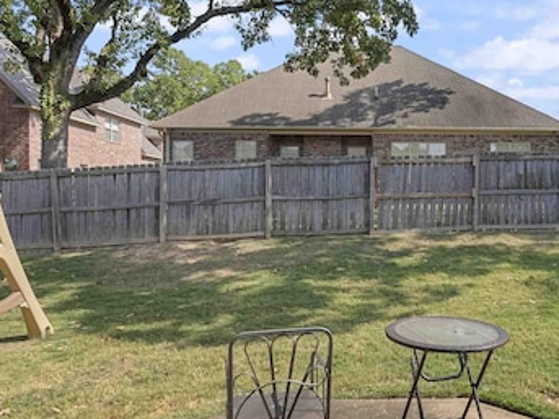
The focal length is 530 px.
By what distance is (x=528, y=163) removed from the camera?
11.3 metres

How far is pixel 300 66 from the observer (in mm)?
17197

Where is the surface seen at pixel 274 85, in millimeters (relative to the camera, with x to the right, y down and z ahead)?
(-103, -4917, 21202)

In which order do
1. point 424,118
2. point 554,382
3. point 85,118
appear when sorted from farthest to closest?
point 85,118, point 424,118, point 554,382

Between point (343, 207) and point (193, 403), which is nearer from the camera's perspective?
point (193, 403)

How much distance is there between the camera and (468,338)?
3131 millimetres

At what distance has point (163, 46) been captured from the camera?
15089 millimetres

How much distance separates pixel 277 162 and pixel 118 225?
12.5ft

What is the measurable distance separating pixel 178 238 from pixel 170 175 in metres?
1.44

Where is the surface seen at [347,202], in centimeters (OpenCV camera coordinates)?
(158, -15, 1182)

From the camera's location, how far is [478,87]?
1995 centimetres

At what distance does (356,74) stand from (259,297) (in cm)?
1080

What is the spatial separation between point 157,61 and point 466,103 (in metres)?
14.4

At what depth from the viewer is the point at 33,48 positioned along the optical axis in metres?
15.2

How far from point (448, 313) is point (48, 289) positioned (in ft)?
21.9

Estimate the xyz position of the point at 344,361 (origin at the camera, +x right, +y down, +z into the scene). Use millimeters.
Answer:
(670, 1528, 5248)

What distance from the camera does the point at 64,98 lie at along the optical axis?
15.2m

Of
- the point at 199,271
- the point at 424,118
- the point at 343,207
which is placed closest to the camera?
the point at 199,271

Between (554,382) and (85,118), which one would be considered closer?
(554,382)

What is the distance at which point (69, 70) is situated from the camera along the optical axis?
1574cm

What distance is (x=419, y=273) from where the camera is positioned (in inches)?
336

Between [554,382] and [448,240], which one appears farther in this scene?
[448,240]

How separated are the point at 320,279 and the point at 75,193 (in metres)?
6.64
